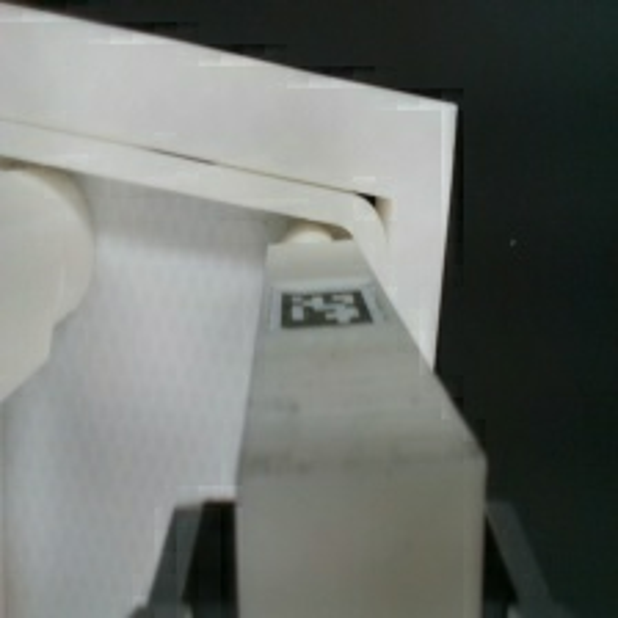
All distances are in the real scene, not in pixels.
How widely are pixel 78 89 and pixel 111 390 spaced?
0.234ft

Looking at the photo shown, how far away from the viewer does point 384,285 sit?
15.5cm

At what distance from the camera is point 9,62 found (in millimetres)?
144

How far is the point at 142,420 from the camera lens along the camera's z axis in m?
0.185

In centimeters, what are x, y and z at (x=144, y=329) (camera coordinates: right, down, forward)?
(-7.0, 0.6, 18.1)

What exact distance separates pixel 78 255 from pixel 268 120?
0.256 ft

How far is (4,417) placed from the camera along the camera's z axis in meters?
0.182

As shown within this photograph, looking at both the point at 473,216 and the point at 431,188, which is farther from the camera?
the point at 473,216

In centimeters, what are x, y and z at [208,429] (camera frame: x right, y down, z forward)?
(-4.5, 3.0, 18.7)

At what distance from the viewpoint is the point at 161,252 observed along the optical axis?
17.8 cm

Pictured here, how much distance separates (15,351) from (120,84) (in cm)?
5.7

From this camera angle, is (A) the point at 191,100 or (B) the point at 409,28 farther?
(B) the point at 409,28

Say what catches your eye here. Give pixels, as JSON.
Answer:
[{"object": "held leg", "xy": [346, 415]}]

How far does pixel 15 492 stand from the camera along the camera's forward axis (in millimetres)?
185

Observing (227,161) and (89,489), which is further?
(89,489)

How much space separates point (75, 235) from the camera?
15.9 centimetres

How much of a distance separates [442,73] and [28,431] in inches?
7.52

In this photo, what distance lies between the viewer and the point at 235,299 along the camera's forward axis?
0.597 ft
